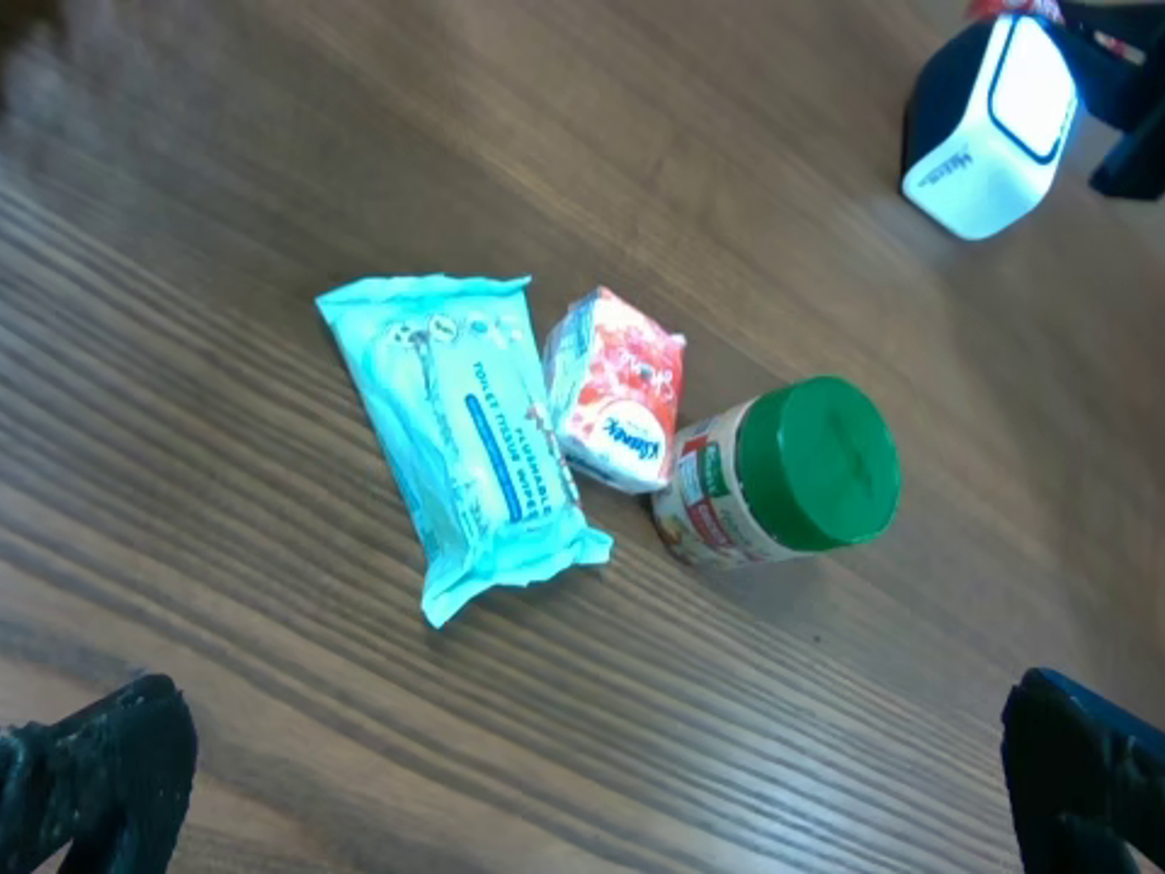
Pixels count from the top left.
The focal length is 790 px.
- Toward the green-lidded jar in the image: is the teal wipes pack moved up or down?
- down
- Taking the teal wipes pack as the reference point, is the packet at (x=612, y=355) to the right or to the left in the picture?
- right
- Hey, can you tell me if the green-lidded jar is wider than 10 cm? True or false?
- false
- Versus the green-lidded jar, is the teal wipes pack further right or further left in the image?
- left
